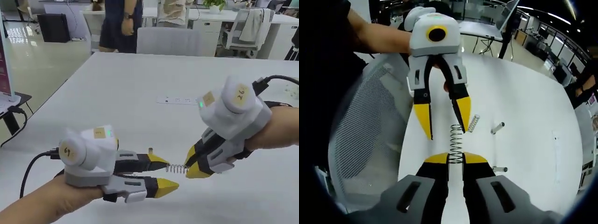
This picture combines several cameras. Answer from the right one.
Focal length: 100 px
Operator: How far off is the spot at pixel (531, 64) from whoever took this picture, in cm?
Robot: 226.4 centimeters
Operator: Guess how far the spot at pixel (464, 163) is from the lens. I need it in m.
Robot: 0.086 meters
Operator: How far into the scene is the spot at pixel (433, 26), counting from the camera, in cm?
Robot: 8.8 centimeters
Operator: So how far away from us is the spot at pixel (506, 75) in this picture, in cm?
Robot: 40.2 centimeters
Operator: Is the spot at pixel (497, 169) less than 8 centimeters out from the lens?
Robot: no
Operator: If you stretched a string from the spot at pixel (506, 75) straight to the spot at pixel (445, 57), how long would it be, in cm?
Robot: 38.1 centimeters
